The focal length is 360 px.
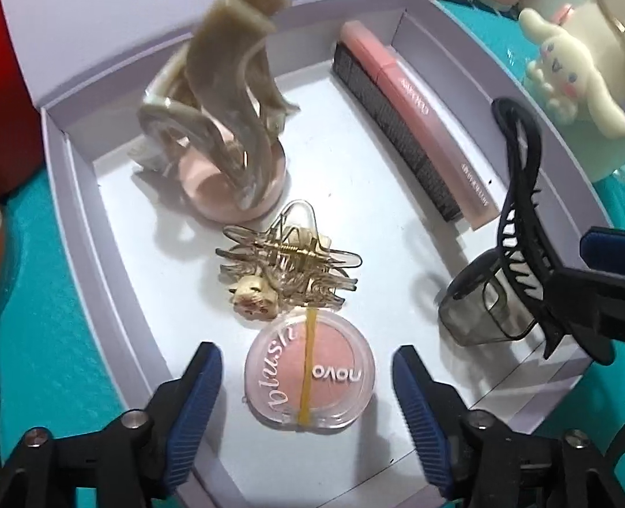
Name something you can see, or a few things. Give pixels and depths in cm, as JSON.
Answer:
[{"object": "pink disc", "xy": [213, 181], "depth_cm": 15.0}, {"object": "gold clip", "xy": [290, 264], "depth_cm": 14.9}]

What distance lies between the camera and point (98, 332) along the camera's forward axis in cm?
10.0

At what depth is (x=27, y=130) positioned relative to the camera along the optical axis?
0.466 ft

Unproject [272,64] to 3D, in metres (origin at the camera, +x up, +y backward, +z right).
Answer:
(0.110, -0.184, -0.023)

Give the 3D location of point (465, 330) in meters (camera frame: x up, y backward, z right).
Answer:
(-0.036, -0.155, 0.073)

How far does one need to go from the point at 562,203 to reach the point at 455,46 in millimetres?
108

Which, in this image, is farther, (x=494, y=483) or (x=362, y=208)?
(x=362, y=208)

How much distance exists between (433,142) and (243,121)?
9.2 cm

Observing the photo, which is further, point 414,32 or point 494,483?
point 414,32

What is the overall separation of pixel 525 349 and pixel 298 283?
13.3 cm

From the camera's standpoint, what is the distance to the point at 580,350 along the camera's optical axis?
12.7 centimetres

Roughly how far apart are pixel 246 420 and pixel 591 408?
217 mm

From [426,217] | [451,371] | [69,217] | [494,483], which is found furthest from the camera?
[426,217]

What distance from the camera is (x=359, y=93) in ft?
0.623

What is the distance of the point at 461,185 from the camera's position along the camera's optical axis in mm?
150

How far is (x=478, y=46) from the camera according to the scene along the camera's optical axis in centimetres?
15.8

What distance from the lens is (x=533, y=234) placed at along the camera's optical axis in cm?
11.3

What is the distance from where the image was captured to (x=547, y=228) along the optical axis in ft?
0.576
